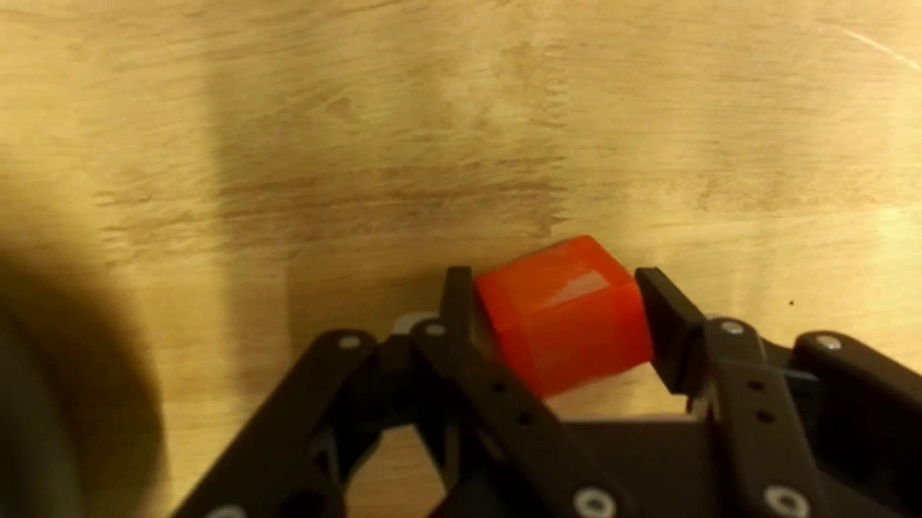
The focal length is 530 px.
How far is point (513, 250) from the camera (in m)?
0.165
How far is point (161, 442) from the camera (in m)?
0.162
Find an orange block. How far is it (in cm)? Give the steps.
Position in the image: (562, 299)
Edges: (498, 342), (638, 290)
Apparent size = √((638 - 498)² + (342 - 290)²) = 149 px
Actual size ≈ 3.9 cm
Depth = focal length · actual size / apparent size = 530 · 3.9 / 149 = 13.9 cm
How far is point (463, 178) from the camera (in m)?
0.160
